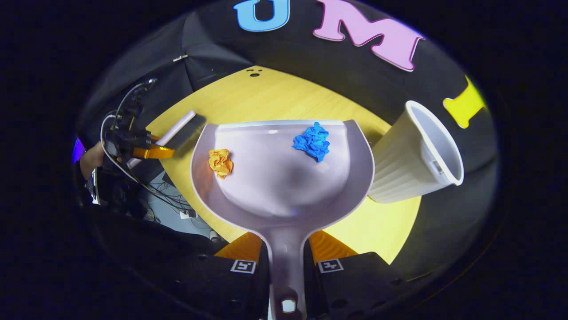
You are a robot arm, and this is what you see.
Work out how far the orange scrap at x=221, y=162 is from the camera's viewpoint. 163 mm
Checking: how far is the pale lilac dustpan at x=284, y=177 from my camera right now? 167 mm
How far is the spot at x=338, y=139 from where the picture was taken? 179 mm
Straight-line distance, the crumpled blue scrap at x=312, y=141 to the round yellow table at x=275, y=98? 372 mm
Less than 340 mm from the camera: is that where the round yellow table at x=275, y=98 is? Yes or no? no
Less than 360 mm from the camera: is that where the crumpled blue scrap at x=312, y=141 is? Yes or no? yes
